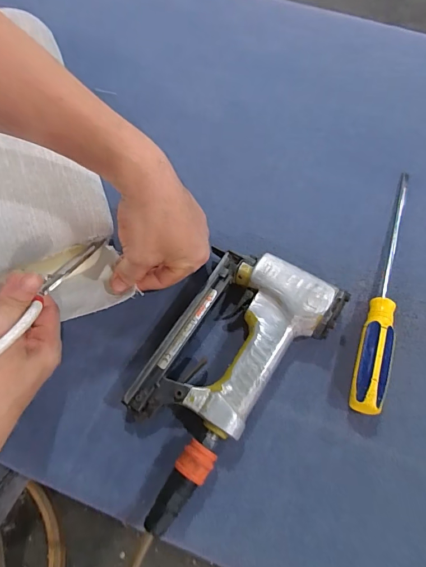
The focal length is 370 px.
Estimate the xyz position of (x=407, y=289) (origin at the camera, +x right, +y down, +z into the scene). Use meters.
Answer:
(0.205, 0.006, 0.391)

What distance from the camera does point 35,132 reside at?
0.881 feet

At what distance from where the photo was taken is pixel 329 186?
1.470 feet

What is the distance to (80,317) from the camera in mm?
369

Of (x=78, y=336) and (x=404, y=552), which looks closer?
(x=404, y=552)

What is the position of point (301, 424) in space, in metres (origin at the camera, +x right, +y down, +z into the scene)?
(0.080, 0.127, 0.333)

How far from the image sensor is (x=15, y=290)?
29.3 cm

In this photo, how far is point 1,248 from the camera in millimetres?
362

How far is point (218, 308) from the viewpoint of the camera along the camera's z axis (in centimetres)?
38.1

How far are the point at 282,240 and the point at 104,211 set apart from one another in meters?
0.192

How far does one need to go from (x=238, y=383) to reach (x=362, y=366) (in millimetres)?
115

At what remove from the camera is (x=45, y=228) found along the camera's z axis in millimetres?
364

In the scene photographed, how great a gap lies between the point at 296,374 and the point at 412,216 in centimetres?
23.8

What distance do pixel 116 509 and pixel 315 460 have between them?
0.579ft

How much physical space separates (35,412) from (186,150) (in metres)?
0.343

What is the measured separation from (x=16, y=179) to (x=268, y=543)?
1.315 ft

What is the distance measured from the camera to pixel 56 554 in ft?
2.288

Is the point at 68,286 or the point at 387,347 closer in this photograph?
the point at 387,347

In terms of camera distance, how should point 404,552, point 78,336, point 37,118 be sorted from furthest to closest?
point 78,336 → point 404,552 → point 37,118

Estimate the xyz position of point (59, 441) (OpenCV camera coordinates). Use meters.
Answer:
(-0.137, 0.142, 0.331)

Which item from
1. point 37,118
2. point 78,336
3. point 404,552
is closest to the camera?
point 37,118

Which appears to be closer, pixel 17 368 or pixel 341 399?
pixel 17 368

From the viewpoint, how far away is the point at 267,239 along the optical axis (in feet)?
1.359
